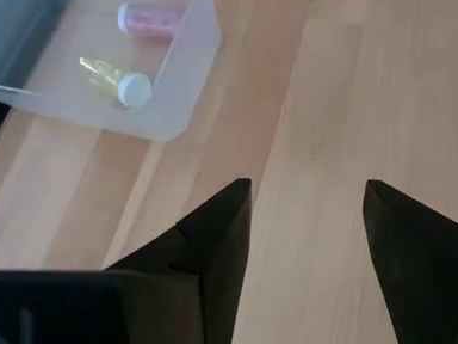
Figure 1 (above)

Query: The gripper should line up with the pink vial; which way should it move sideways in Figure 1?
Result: Left.
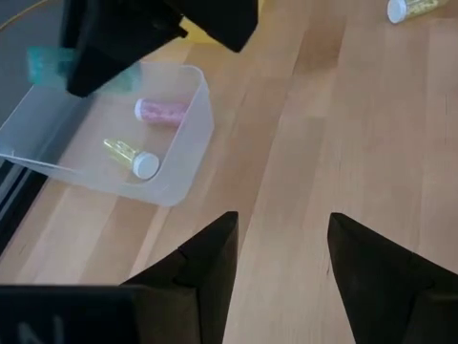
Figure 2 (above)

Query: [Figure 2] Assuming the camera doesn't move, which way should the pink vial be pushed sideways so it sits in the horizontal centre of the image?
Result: Right.
